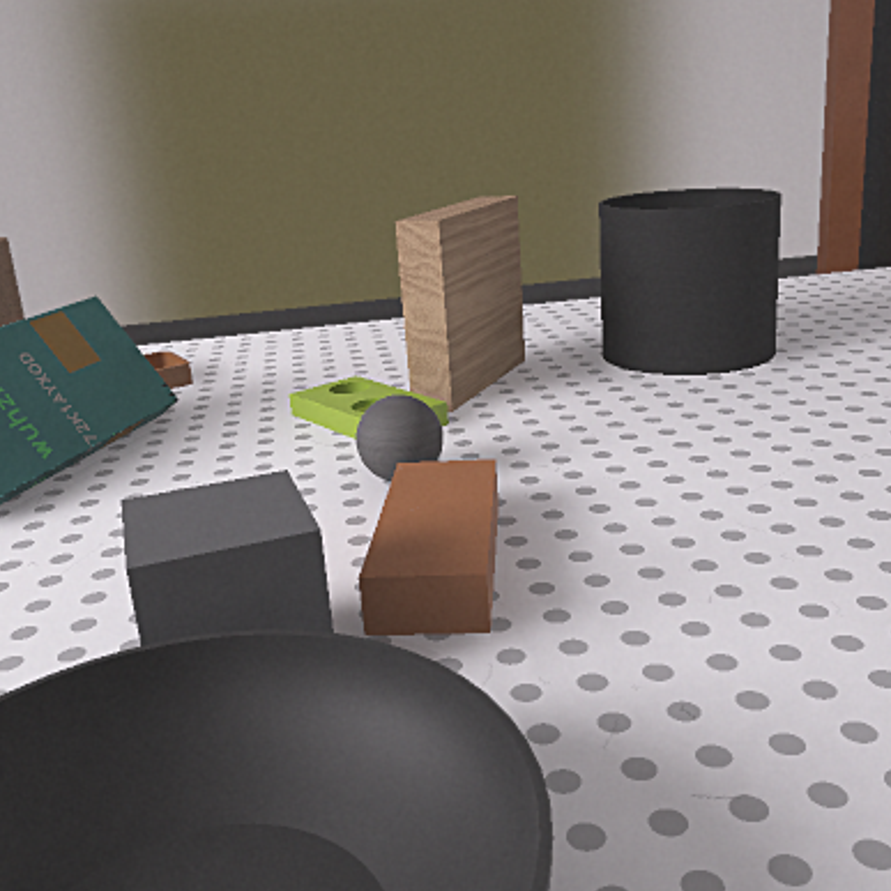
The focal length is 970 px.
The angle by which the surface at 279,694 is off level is 57 degrees.
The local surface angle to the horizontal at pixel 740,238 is 90 degrees.
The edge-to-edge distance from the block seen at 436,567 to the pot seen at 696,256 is 21cm.
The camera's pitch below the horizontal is 20 degrees.
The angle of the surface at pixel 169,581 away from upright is 0 degrees.
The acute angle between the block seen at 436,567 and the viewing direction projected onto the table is 6 degrees.
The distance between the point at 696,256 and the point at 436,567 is 31cm.
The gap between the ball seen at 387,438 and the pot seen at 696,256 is 18cm.
